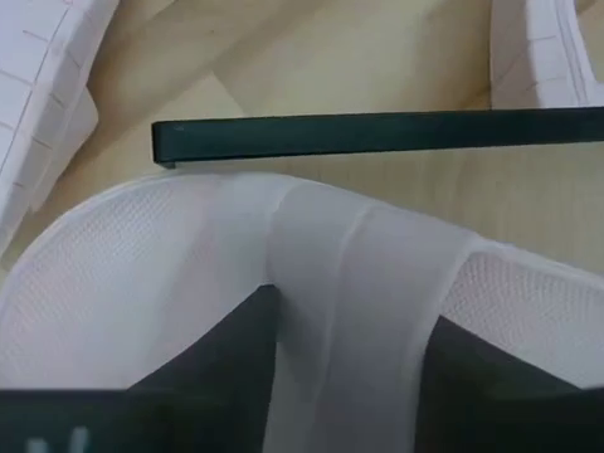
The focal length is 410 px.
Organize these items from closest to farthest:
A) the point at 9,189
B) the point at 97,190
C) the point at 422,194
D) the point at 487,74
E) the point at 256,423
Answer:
1. the point at 256,423
2. the point at 422,194
3. the point at 9,189
4. the point at 97,190
5. the point at 487,74

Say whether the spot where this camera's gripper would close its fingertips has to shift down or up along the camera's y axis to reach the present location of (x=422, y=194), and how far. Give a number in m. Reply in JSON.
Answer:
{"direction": "up", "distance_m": 0.032}

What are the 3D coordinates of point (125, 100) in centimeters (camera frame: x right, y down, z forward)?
(-11.9, -8.5, 27.1)

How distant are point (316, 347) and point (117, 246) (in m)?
0.06

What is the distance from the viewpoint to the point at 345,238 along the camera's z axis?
0.10 meters

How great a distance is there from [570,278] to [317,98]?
0.708ft

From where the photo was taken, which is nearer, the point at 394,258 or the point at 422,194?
the point at 394,258

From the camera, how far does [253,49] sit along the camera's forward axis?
11.29 inches

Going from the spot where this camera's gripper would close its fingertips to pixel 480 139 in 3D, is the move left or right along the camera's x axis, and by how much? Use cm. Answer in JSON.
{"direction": "right", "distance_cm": 4.4}

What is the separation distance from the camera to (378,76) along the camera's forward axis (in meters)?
0.31

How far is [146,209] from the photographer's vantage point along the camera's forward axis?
0.371 feet

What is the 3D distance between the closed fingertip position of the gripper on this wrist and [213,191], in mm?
45

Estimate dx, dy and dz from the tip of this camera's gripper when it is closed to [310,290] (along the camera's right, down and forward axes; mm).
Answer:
(-6, -4, -9)

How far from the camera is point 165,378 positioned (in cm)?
5.9

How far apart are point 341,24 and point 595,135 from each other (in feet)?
0.71

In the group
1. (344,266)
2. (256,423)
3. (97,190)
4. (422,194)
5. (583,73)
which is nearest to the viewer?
(256,423)

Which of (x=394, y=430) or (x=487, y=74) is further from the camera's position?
(x=487, y=74)

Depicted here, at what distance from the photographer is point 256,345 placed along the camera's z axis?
2.84 inches

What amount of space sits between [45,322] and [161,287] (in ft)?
0.11

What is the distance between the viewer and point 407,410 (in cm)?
8.4

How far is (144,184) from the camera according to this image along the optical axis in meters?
0.11

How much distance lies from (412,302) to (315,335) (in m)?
0.03

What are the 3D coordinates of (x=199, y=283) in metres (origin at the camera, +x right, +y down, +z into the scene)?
(-0.030, 0.017, 0.118)

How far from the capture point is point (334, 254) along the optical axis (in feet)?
0.32

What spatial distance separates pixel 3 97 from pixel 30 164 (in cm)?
3.5

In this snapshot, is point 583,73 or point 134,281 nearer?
point 134,281

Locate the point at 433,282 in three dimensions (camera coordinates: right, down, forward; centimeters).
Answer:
(2.8, 1.2, 8.6)
